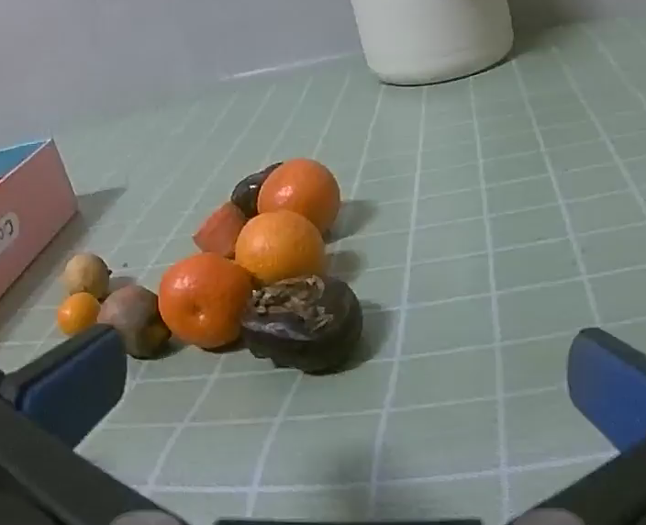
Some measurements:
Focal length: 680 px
**Question:** If I'm looking through this camera, how far away is the spot at (x=456, y=400)?
A. 12.4 inches
B. 8.8 inches
**Answer:** B.

**Question:** The spot at (x=89, y=105) to the spot at (x=566, y=340), how far?
A. 6.7 inches
B. 13.3 inches
C. 26.6 inches
**Answer:** C.

**Question:** Distance between the spot at (x=135, y=97) and the spot at (x=431, y=411) please
A. 43.4 inches
B. 24.8 inches
C. 133.4 inches
D. 76.1 inches
**Answer:** B.

**Question:** what depth is the spot at (x=463, y=374) at
A. 15.5 inches
B. 9.3 inches
**Answer:** B.

**Question:** Please tell me whether the spot at (x=566, y=340) or the spot at (x=89, y=105) is farther from the camera.
A. the spot at (x=566, y=340)
B. the spot at (x=89, y=105)
**Answer:** B.

**Question:** Let me know the depth of the spot at (x=426, y=476).
A. 3.9 inches
B. 7.7 inches
C. 1.0 inches
D. 2.0 inches
**Answer:** B.

